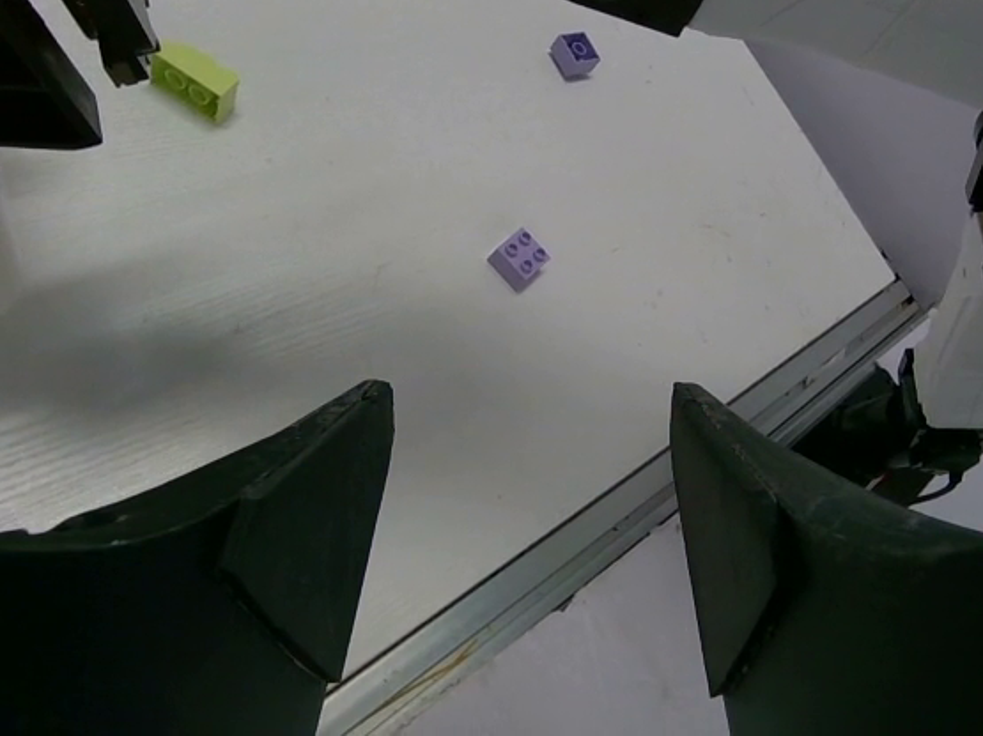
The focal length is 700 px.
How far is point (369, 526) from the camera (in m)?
0.133
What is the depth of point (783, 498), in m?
0.084
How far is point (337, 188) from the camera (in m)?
0.477
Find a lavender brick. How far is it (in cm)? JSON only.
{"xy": [518, 259], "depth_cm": 50.6}
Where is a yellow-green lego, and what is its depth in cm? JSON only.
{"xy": [206, 85], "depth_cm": 42.4}
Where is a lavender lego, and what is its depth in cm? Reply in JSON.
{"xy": [572, 53], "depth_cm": 61.8}
